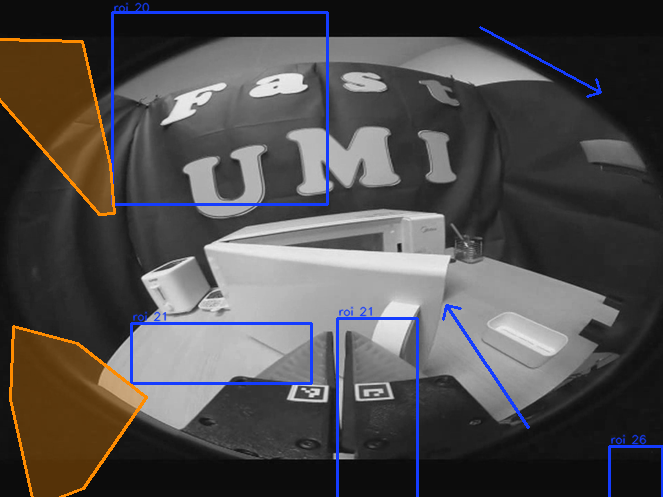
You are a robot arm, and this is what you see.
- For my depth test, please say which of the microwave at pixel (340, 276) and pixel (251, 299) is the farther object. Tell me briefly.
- Pixel (251, 299) is further.
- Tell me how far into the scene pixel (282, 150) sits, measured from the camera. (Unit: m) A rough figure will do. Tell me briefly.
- Estimated at 0.65 m.
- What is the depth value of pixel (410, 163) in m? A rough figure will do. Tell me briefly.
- It's about 0.70 m away.
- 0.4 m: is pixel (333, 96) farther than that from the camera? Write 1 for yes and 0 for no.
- 1
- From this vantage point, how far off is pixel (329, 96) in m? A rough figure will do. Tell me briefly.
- Pixel (329, 96) sits about 0.61 m away.
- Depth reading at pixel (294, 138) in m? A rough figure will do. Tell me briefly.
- It's 0.62 m away.
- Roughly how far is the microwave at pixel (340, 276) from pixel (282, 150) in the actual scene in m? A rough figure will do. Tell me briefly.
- Looks like 0.65 m.
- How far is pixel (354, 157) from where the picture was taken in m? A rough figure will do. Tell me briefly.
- Roughly 0.66 m.
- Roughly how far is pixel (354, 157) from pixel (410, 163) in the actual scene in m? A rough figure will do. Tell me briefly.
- Estimated: 0.21 m.
